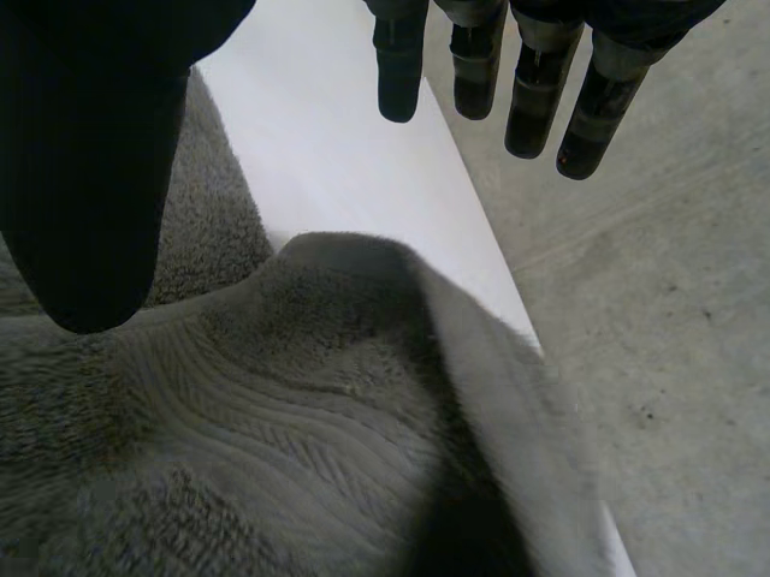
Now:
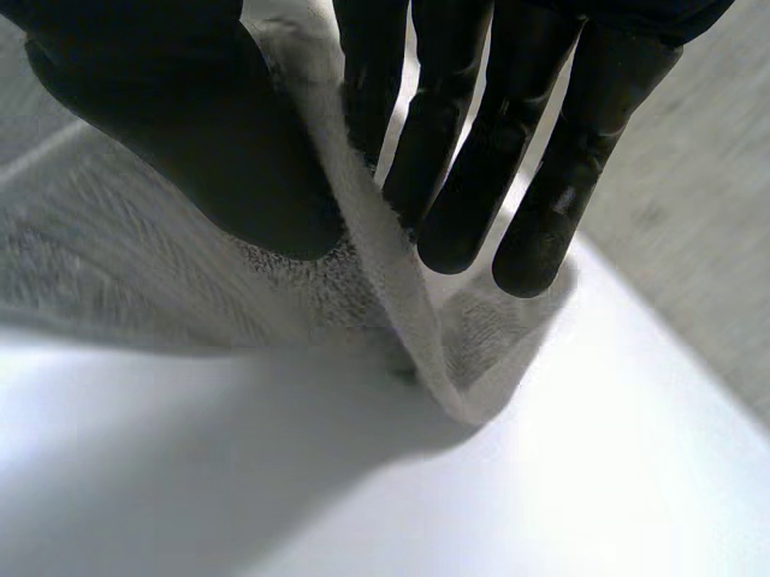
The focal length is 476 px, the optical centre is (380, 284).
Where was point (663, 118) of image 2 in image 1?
[691, 322]
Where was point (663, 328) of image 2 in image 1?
[618, 544]
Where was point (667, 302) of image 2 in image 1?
[632, 516]
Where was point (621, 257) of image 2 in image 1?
[599, 447]
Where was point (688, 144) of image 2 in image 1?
[708, 361]
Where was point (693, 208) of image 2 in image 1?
[692, 429]
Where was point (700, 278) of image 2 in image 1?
[676, 507]
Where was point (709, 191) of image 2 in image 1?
[714, 419]
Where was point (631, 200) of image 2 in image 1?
[629, 391]
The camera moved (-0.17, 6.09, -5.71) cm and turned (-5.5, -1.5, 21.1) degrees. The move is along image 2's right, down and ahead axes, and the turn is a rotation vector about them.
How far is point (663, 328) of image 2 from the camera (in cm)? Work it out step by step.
Match in image 1: (618, 544)
Lens distortion: small
Without the rotation = (618, 544) rotated by (5.5, 1.5, -21.1) degrees = (693, 391)
Parallax in y = 391 - 328 = 63 px
Pixels from centre = 391 - 284 = 107 px
Depth = (focal length × move down - pixels from centre × move ahead) / parallax = (476 × 6.09 - 107 × (-5.71)) / 63 = (2898.84 - (-610.97)) / 63 = 3509.81 / 63 = 55.7 cm
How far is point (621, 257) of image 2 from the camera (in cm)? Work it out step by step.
Match in image 1: (599, 447)
Lens distortion: small
Without the rotation = (599, 447) rotated by (5.5, 1.5, -21.1) degrees = (645, 310)
Parallax in y = 310 - 257 = 53 px
Pixels from centre = 310 - 284 = 26 px
Depth = (focal length × move down - pixels from centre × move ahead) / parallax = (476 × 6.09 - 26 × (-5.71)) / 53 = (2898.84 - (-148.46)) / 53 = 3047.3 / 53 = 57.5 cm
